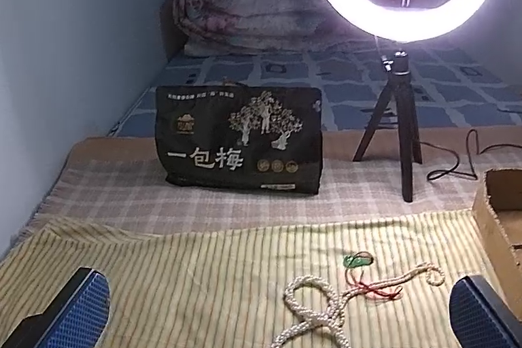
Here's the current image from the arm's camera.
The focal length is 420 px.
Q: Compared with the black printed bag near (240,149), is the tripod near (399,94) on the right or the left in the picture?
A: right
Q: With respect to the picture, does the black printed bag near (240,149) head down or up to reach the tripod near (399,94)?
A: up
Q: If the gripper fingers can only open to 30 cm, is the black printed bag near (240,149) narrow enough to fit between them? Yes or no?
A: Yes
